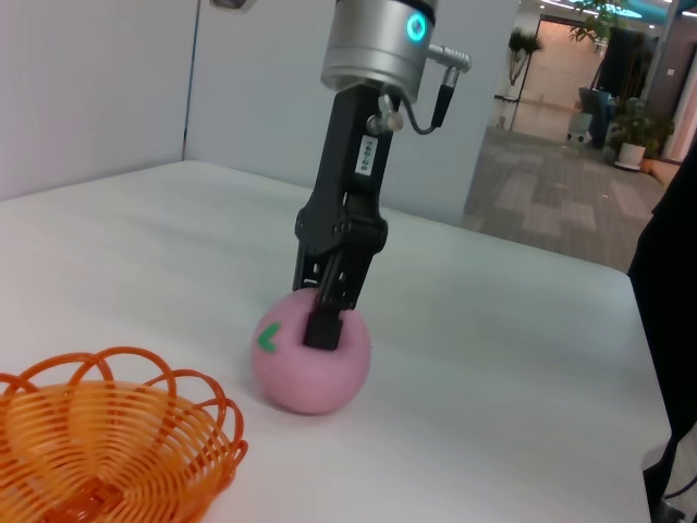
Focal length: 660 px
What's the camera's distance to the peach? 13.9 inches
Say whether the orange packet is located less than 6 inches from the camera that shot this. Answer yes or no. Orange packet not visible
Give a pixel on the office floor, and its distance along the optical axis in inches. (566, 185), 144.7 inches
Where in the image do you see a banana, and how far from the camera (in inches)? Not in this picture
